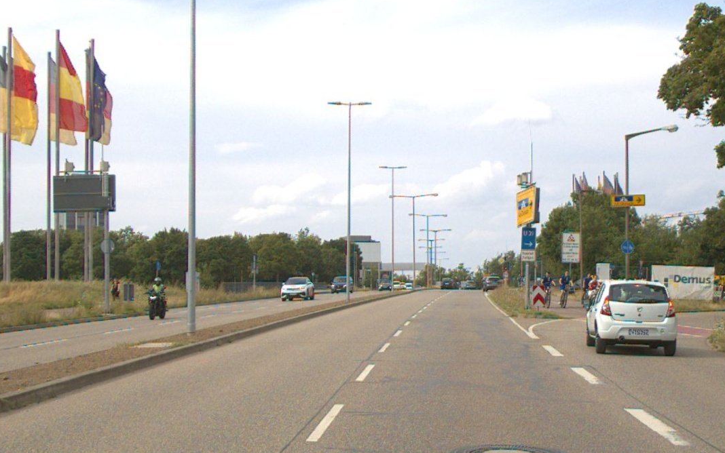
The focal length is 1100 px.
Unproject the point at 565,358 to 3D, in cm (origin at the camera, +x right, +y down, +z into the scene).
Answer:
(406, 251, 2166)

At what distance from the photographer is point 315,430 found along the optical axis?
36.3ft

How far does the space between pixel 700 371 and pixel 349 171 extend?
41.6 meters

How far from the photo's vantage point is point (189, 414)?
40.7 ft

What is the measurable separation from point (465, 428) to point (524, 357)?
34.6ft

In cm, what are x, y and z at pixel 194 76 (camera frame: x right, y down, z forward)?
(-376, -322, 2521)

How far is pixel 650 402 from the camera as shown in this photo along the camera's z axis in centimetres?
1376

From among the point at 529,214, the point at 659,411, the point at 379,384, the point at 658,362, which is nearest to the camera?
the point at 659,411

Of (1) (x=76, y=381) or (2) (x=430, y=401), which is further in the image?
(1) (x=76, y=381)

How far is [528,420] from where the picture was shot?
11.8 meters

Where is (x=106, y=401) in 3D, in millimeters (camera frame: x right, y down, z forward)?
(-3165, 2077, 13822)

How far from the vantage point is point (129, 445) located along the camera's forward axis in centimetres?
1006

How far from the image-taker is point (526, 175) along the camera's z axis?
147 feet

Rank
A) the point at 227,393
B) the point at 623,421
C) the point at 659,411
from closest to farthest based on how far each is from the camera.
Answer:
1. the point at 623,421
2. the point at 659,411
3. the point at 227,393

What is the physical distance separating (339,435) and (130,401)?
391cm

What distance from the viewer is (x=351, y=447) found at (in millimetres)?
9940

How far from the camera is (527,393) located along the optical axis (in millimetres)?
14847

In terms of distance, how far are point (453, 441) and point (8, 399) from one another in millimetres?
5273

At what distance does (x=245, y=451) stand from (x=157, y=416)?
296 cm

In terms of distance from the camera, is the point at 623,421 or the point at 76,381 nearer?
the point at 623,421

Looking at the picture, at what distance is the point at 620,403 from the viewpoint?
13.6 m

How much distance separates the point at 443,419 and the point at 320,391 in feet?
10.5
